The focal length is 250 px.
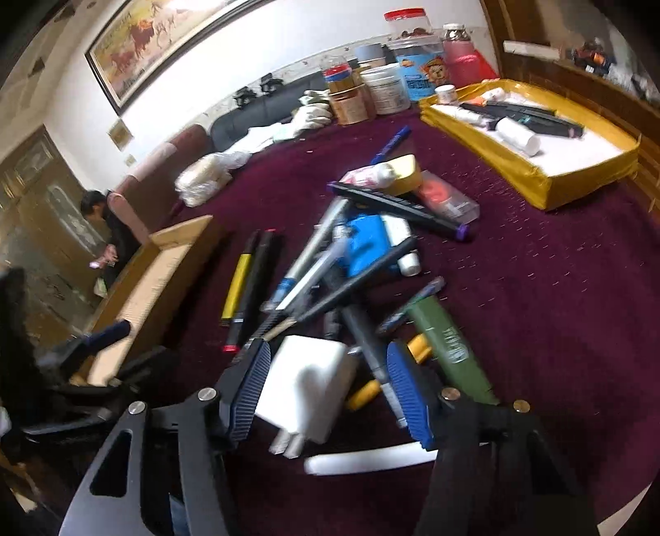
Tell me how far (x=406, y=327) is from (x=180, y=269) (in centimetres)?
24.8

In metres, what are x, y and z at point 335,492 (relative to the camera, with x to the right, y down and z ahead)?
(0.004, 0.126, 0.109)

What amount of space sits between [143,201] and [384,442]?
164.7 cm

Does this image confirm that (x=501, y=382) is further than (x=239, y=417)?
Yes

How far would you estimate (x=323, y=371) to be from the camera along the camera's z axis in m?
0.13

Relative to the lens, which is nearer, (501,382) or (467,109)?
(501,382)

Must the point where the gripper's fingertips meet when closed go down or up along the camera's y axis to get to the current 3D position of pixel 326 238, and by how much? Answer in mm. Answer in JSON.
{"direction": "up", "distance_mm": 73}

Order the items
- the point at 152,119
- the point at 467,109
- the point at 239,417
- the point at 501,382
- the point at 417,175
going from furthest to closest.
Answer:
the point at 152,119 → the point at 467,109 → the point at 417,175 → the point at 501,382 → the point at 239,417

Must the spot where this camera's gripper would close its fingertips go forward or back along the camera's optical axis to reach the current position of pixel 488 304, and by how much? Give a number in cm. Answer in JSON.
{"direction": "forward", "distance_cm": 2.1}

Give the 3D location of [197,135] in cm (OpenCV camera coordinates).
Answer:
(-101.3, -109.2, 153.4)

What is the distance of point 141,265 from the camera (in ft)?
1.24

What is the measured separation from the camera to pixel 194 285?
11.64 inches

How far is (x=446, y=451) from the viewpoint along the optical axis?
4.9 cm

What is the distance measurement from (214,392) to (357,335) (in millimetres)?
101

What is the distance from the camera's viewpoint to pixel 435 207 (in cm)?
21.9

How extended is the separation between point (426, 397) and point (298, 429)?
7.4cm

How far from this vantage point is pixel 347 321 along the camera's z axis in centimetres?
16.5

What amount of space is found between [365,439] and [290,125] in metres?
0.64

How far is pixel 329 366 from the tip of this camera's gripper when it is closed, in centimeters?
1.3

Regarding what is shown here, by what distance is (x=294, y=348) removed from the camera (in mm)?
151

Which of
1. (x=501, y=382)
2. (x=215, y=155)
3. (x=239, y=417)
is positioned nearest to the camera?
(x=239, y=417)

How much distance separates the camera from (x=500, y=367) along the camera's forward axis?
0.12 m

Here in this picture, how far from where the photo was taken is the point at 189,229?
34.9 cm

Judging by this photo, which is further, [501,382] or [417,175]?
[417,175]

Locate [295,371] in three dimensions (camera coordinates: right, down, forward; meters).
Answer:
(-0.019, 0.054, 0.139)

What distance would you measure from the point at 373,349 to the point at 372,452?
6.2 cm

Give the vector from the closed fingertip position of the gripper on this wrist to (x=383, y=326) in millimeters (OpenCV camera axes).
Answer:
(36, -3, 38)
